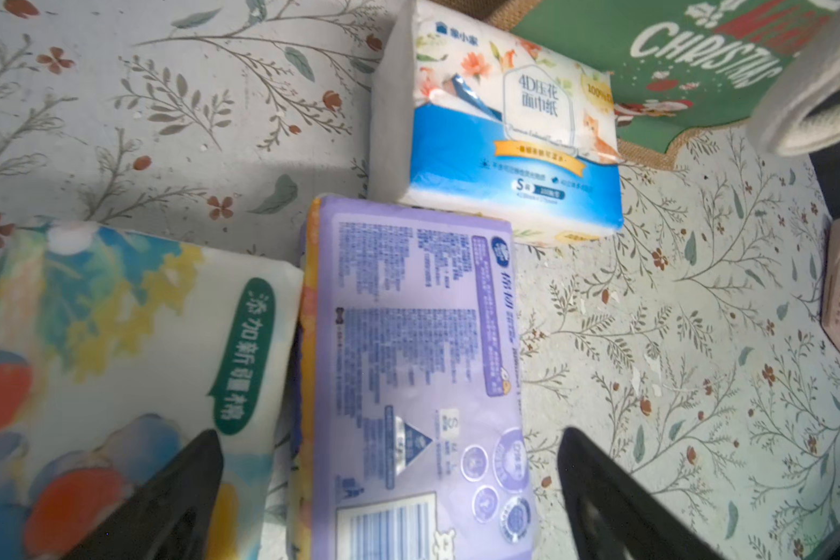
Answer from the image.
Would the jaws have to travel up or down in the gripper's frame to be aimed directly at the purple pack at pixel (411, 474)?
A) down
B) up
A)
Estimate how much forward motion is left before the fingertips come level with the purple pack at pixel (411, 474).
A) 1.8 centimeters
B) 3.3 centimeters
A)
